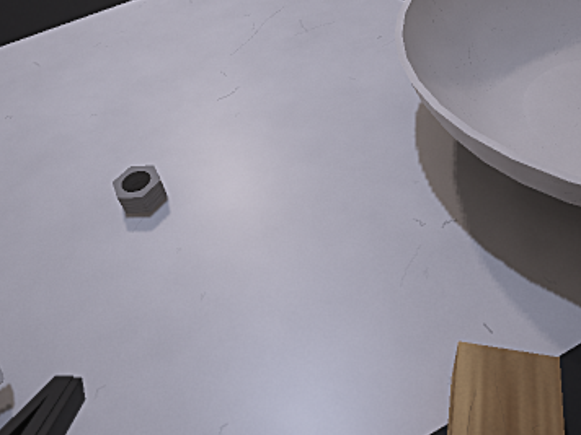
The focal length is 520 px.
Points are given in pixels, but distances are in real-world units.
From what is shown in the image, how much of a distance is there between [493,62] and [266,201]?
0.128m

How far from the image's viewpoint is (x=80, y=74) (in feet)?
1.025

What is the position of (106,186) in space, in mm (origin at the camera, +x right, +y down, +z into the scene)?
(-85, -14, 242)

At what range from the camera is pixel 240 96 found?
27.3cm

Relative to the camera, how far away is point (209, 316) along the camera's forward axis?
0.188 metres

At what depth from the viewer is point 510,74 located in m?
0.244

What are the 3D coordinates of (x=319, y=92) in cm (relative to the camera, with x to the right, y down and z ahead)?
(1.5, -6.4, 26.6)

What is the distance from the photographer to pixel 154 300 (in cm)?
19.6

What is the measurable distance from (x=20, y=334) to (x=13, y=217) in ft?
0.217

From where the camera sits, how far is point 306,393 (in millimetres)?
164

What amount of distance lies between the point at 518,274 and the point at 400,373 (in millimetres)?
56

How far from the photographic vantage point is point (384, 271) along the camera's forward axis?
0.620 feet

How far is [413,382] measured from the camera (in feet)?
0.528

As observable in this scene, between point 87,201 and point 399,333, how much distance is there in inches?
5.95
